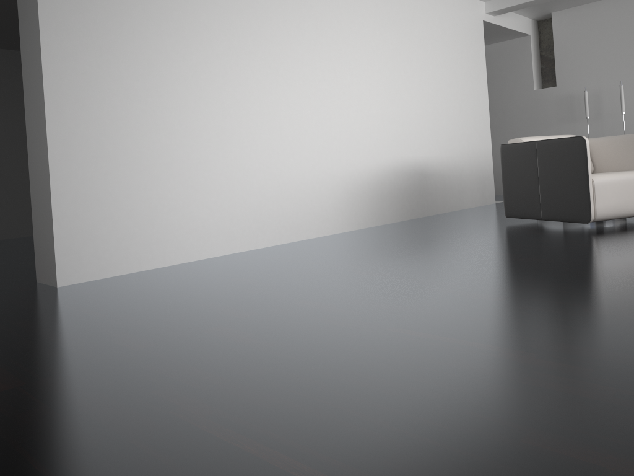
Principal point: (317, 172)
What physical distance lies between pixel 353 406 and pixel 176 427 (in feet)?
1.29

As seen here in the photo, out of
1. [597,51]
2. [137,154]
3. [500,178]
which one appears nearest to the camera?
[137,154]

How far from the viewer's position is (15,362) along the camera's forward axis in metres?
1.73

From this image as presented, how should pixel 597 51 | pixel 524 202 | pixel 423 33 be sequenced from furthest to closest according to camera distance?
pixel 597 51 → pixel 423 33 → pixel 524 202

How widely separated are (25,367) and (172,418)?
2.33ft

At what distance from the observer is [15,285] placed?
3.18 metres

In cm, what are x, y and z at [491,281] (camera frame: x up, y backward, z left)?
(-48, -242, -77)

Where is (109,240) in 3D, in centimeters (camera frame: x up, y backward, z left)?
(-40, -324, 123)

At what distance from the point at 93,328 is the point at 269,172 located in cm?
220

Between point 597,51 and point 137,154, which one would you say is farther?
point 597,51

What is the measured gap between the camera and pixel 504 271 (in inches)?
102

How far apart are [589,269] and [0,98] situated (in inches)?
257

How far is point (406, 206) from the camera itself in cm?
539

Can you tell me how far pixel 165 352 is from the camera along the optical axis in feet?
5.67

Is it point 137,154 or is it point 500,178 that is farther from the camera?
point 500,178

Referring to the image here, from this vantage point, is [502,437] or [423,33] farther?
[423,33]

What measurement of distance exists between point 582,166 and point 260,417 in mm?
3285

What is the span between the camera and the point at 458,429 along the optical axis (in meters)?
1.10

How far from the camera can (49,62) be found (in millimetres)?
3041

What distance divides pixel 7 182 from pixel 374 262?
525 centimetres

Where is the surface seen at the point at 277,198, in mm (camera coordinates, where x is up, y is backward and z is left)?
(-196, -4191, 307)

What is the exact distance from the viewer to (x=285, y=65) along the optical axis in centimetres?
432

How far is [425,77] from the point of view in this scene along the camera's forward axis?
5741mm
